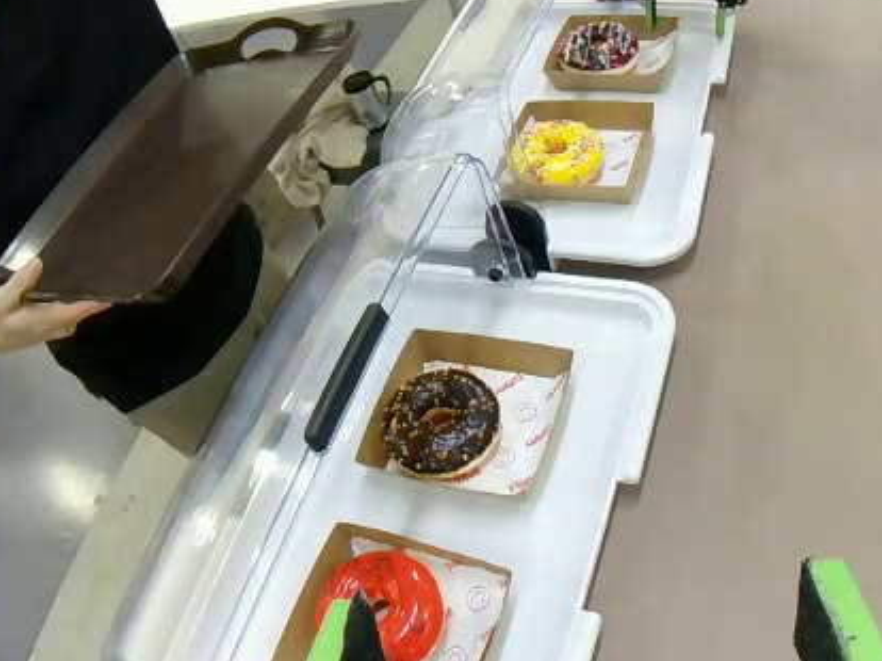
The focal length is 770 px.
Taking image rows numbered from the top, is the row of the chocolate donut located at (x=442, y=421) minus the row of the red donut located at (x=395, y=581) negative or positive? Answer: Negative.
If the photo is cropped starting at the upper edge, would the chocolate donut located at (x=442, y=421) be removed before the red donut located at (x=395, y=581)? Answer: Yes.
